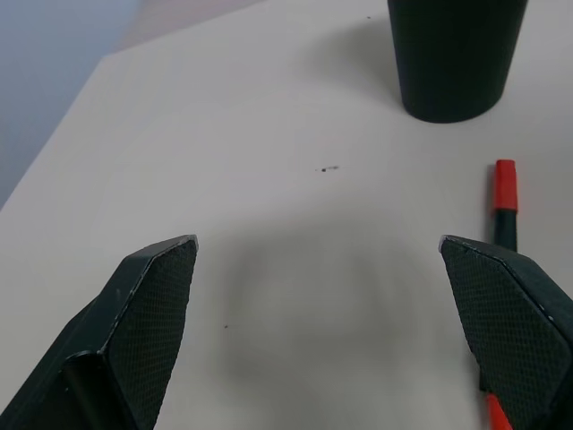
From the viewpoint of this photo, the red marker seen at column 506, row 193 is 16.0 cm away.
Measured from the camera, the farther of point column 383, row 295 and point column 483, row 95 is point column 483, row 95.
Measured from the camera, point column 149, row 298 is 7.0 cm away.
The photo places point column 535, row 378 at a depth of 6.3 cm.
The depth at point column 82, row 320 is 6.2 cm.
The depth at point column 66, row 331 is 6.2 cm.
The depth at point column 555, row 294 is 6.6 cm.
